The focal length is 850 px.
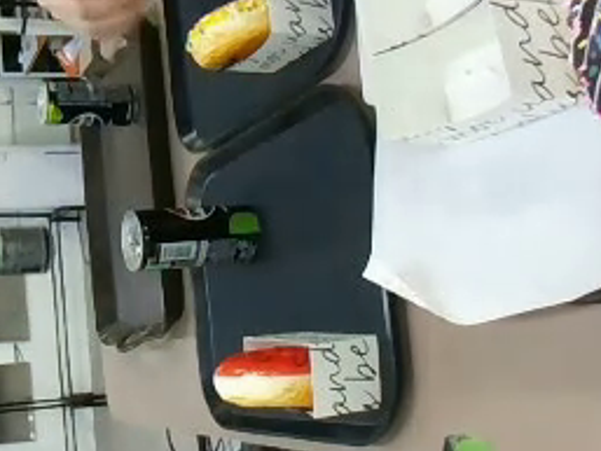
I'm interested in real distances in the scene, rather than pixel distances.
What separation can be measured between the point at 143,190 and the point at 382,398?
1.355 ft

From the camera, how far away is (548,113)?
398 millimetres

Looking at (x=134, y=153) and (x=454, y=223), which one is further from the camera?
(x=134, y=153)

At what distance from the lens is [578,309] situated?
15.98 inches

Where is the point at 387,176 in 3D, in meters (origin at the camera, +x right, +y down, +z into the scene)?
(0.051, -0.028, 0.497)

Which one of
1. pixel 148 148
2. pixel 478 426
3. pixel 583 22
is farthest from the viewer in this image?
pixel 148 148

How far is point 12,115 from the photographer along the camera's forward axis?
382.4 centimetres

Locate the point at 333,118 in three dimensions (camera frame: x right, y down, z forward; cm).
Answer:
(2.3, -7.4, 58.4)

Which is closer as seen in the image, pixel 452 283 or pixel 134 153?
pixel 452 283

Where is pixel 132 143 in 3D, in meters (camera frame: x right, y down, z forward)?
(-0.176, -0.087, 0.884)

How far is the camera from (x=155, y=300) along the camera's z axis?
875 mm

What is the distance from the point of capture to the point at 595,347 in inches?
15.62

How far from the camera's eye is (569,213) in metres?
0.393

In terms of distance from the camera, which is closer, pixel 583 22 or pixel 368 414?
pixel 583 22

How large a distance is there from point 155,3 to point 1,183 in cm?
311.5

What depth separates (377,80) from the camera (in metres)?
0.488

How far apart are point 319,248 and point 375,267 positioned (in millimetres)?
115

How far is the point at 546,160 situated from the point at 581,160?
2.2 cm

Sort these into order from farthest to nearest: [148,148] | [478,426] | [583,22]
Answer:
[148,148], [478,426], [583,22]

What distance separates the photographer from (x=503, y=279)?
16.91 inches

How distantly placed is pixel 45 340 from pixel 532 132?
365.0 cm

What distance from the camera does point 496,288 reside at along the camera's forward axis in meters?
0.435

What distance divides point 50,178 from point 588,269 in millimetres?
3706
